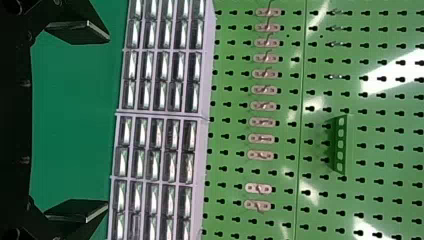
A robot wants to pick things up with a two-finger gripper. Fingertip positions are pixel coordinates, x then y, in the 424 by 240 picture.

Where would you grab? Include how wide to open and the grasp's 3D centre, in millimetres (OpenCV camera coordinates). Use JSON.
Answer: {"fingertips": [[331, 135], [357, 142]], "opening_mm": 68, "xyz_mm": [358, 47, 584]}

